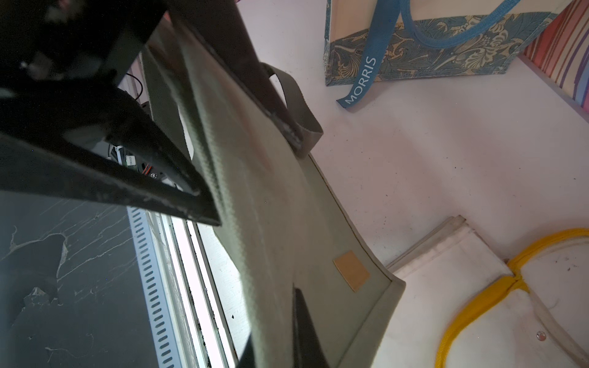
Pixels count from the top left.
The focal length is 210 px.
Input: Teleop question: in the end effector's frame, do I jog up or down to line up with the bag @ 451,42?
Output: up
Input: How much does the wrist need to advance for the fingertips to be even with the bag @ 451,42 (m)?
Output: 0.321 m
